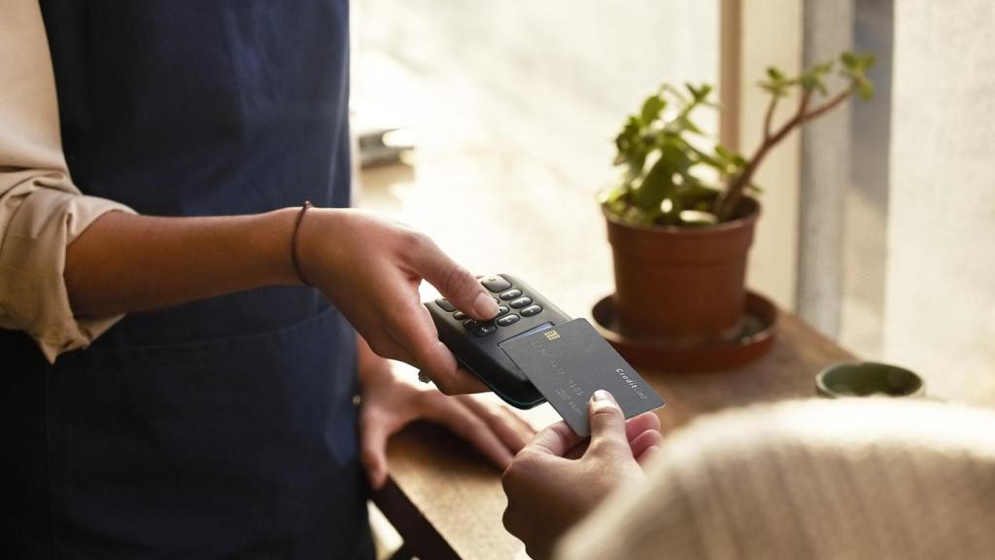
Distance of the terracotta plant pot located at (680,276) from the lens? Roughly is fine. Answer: 49in, roughly.
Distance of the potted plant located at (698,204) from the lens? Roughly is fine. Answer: 51in, roughly.
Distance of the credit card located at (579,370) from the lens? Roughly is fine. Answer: 38in, roughly.
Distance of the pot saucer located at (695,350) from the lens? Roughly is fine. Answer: 49in, roughly.
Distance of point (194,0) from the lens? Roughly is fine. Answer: 42in, roughly.
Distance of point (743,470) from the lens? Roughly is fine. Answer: 27in, roughly.
